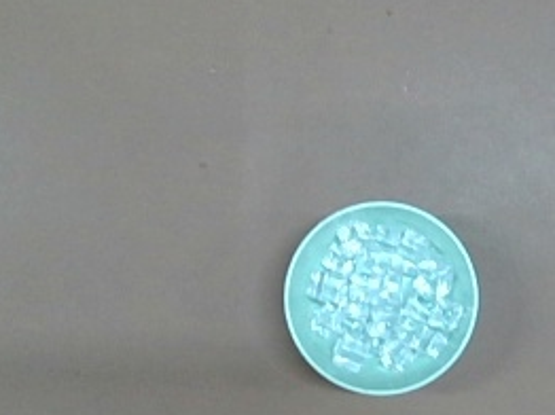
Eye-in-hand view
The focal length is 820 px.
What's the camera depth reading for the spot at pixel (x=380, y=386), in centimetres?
57.2
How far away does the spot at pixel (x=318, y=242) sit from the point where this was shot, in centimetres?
58.8
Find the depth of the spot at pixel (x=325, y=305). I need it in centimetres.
59.6
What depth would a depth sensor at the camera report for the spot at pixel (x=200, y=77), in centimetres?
63.9
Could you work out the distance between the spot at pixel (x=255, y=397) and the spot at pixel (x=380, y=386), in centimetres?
10.6
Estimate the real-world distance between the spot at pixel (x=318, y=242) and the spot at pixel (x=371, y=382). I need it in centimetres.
10.7
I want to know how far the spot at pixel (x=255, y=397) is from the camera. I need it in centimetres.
62.5
